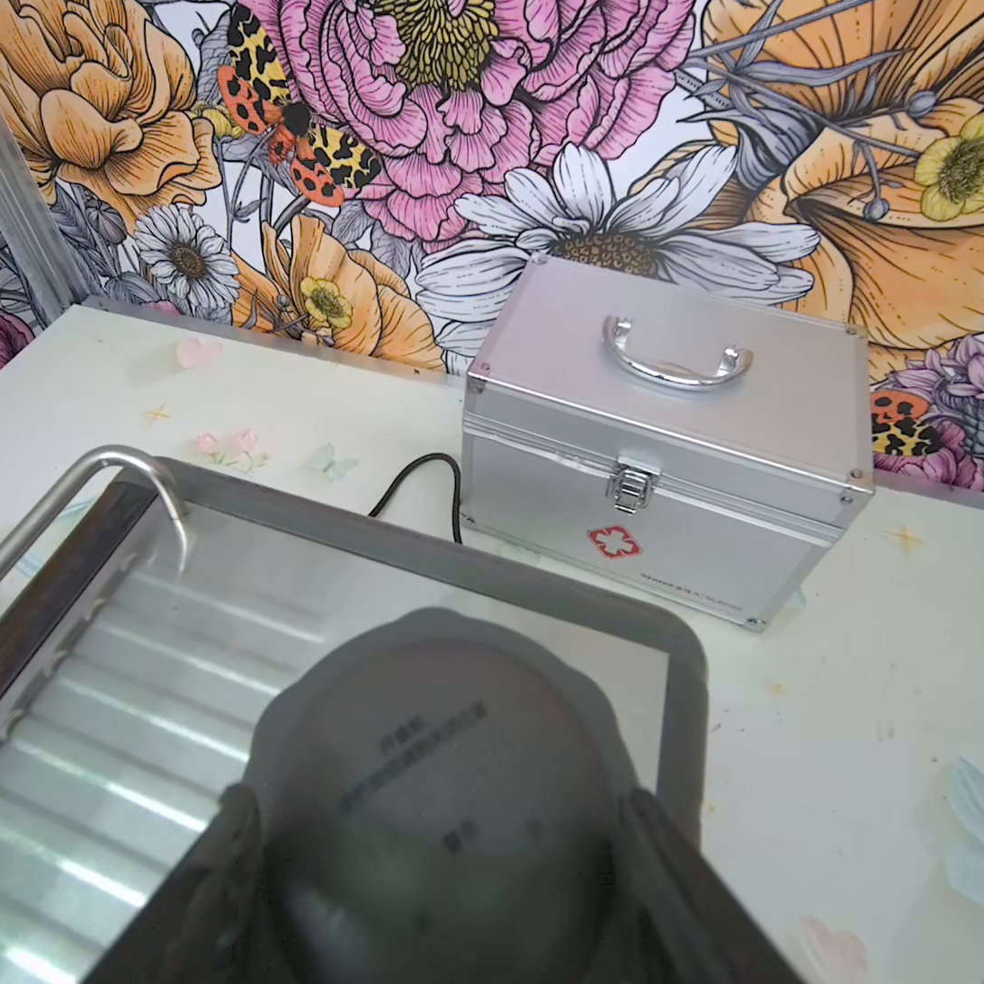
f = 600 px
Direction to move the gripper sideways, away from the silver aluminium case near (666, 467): left.
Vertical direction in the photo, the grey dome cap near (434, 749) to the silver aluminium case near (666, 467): up.
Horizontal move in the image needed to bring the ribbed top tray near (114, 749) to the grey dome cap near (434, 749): right.
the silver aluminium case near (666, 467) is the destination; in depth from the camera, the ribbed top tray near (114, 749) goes farther
